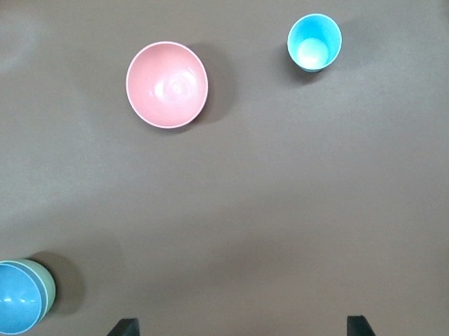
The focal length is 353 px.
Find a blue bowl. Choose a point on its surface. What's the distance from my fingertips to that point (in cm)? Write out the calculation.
Where the fingertips would meet: pixel (245, 320), depth ≈ 16.4 cm
Blue bowl: pixel (8, 299), depth ≈ 66.4 cm
Forward = object depth - fingertip depth = 66.4 - 16.4 = 50.0 cm
Right of the fingertips ≈ -48.5 cm
Down from the fingertips ≈ 14.3 cm
Distance = sqrt(forward^2 + right^2 + down^2) = sqrt(50.0^2 + (-48.5)^2 + 14.3^2) = 71.1 cm
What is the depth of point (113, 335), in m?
0.131
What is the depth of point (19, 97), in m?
0.647
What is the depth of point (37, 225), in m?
0.683
